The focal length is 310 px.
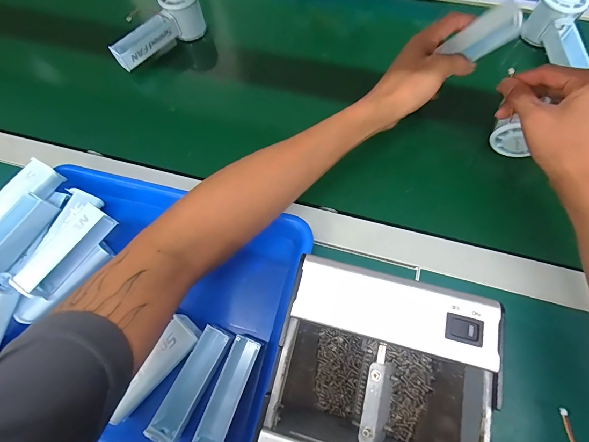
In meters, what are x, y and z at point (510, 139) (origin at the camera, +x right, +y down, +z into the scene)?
(0.255, -0.096, 0.368)

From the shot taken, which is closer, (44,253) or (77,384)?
(77,384)

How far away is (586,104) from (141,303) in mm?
391

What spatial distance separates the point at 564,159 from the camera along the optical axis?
27.7 cm

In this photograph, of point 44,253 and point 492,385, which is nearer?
point 492,385

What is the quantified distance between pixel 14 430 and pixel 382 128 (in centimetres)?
35.3

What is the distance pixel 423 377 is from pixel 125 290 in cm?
22.3

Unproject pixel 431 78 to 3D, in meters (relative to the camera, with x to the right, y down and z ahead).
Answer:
(0.137, -0.144, 0.311)

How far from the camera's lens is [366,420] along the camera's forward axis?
7.30 inches

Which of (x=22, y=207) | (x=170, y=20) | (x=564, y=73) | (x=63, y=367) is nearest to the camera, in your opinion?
(x=63, y=367)

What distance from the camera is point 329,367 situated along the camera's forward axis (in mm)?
257

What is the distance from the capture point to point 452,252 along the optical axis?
35.1 cm

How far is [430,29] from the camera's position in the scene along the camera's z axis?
33.2cm

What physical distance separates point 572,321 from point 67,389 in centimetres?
42.6

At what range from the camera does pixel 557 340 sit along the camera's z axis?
0.314 meters

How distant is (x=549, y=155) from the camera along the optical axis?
0.284m

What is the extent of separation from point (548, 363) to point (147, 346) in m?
0.364

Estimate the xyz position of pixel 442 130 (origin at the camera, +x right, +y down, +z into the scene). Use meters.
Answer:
(0.226, -0.139, 0.476)

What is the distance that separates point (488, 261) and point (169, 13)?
1.720ft

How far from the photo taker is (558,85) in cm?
29.5

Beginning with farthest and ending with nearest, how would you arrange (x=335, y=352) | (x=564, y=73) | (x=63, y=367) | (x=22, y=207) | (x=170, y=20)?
1. (x=170, y=20)
2. (x=22, y=207)
3. (x=564, y=73)
4. (x=335, y=352)
5. (x=63, y=367)

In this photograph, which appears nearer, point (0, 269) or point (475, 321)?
point (475, 321)

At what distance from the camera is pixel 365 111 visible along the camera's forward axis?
0.311 metres
